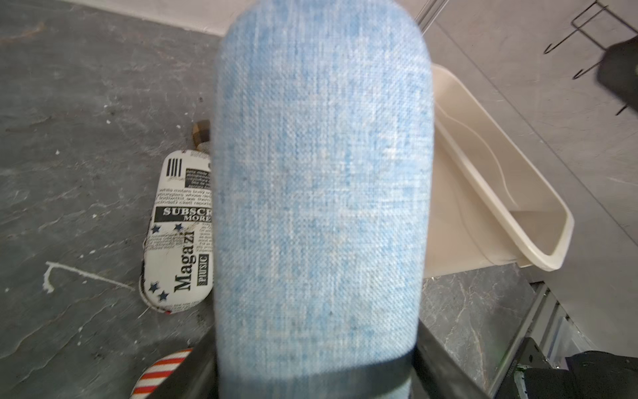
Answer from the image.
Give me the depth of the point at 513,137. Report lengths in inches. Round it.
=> About 22in.
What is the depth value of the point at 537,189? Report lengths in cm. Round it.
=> That's 37cm.
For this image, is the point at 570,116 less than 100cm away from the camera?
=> yes
